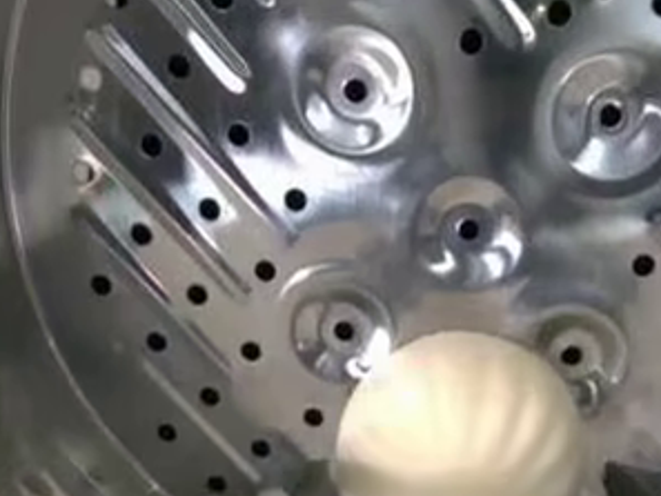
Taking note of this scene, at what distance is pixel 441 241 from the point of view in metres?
0.219

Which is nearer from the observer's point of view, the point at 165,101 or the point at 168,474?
the point at 165,101

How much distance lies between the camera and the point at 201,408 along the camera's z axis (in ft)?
0.819

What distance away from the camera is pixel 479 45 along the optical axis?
0.668ft

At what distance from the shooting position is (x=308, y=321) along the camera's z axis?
234mm

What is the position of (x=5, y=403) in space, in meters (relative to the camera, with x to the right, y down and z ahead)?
(-0.094, 0.046, 0.226)

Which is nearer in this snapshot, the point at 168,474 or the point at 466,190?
the point at 466,190

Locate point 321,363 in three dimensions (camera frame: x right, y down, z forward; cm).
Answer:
(-0.2, 3.8, 23.7)

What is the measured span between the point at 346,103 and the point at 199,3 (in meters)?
0.048

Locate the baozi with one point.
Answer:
(452, 439)

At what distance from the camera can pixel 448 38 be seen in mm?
203

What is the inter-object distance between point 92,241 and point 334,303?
7.8cm

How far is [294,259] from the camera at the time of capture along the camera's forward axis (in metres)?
0.230

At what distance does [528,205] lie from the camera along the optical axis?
0.210m

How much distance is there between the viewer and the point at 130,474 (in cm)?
24.8

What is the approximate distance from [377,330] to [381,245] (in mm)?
28

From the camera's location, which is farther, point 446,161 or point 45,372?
point 45,372

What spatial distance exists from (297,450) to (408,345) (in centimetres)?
6.6
